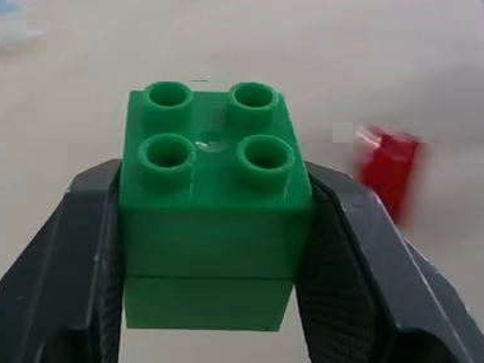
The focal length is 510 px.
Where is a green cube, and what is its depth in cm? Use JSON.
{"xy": [208, 206], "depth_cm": 7.8}
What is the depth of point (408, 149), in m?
0.287
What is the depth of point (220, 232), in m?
0.081
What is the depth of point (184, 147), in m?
0.084
